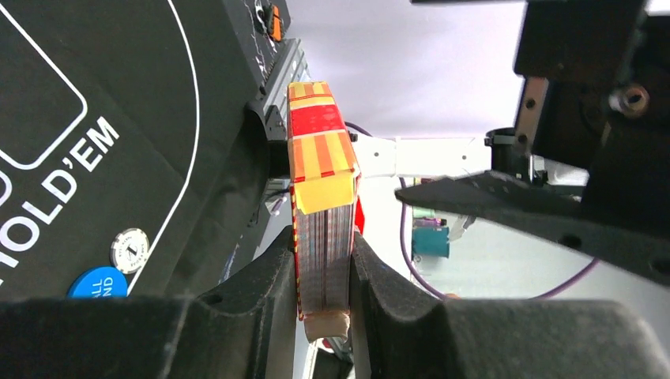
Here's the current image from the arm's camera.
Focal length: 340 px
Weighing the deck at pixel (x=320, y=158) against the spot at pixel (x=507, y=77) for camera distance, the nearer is the deck at pixel (x=320, y=158).
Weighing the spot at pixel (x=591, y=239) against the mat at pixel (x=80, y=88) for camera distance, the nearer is the spot at pixel (x=591, y=239).
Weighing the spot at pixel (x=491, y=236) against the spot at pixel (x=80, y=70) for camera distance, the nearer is the spot at pixel (x=80, y=70).
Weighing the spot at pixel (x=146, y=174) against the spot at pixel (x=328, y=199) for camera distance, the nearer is the spot at pixel (x=328, y=199).
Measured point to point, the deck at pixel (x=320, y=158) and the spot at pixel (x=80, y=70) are 24.8 centimeters apart.
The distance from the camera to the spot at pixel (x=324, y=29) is 67.0 centimeters.
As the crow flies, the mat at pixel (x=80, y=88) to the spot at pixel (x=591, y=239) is 33.6 centimeters.
